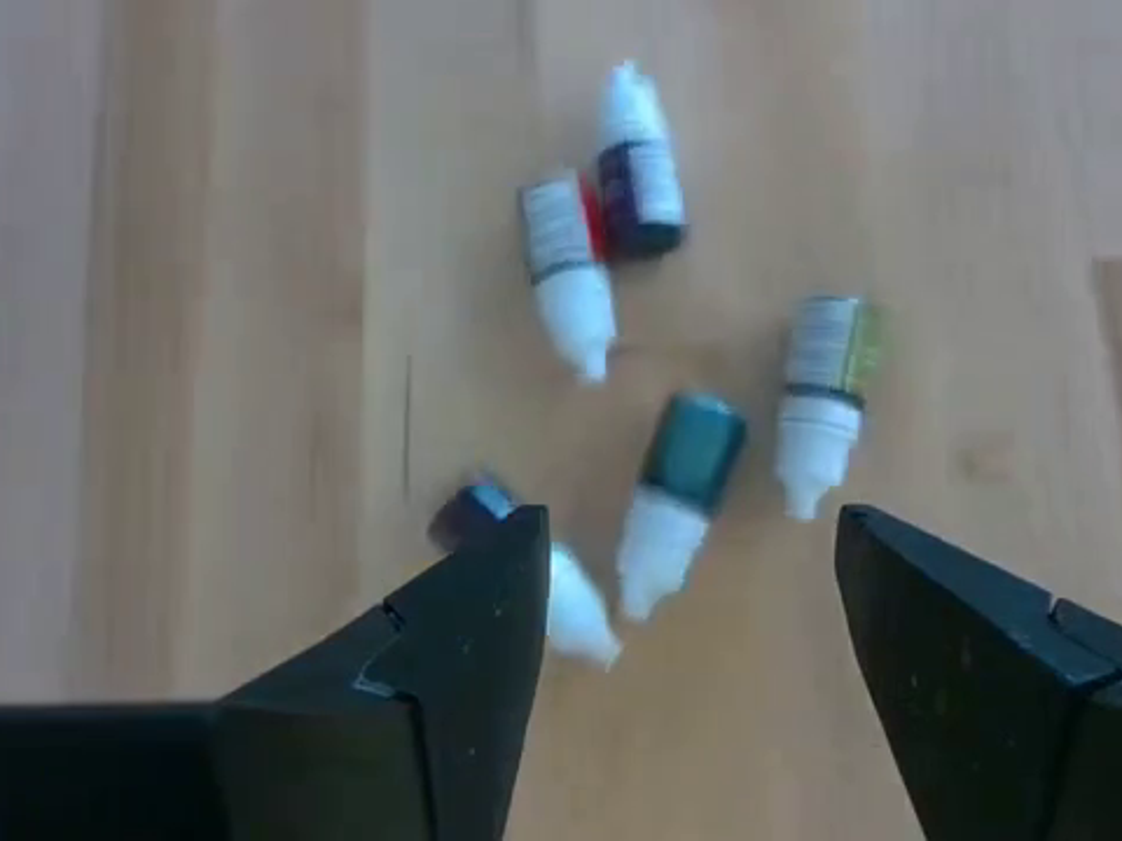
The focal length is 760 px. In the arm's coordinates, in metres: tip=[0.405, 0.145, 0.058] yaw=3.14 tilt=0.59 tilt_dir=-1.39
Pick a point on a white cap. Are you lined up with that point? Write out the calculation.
White cap: pixel (667, 526)
Going straight down, the gripper lands at: (722, 564)
Offset right in the picture ≈ -0.011 m
Offset up in the picture ≈ 0.007 m
Picture right, in the arm's axes = (cos(yaw), sin(yaw)) = (cos(3.14), sin(3.14)) = (-1.000, 0.002)
Picture up, in the arm's axes = (-sin(yaw), cos(yaw)) = (-0.002, -1.000)
Move = offset right · picture right + offset up · picture up = -0.011 · (-1.000, 0.002) + 0.007 · (-0.002, -1.000) = (0.011, -0.007) m
New position = tip + move = (0.405, 0.145) + (0.011, -0.007) = (0.416, 0.138) m
Distance to move = √(0.011² + (-0.007)²) = 0.013 m
Lined up (within 0.02 m)? 0.013 < 0.02, so yes
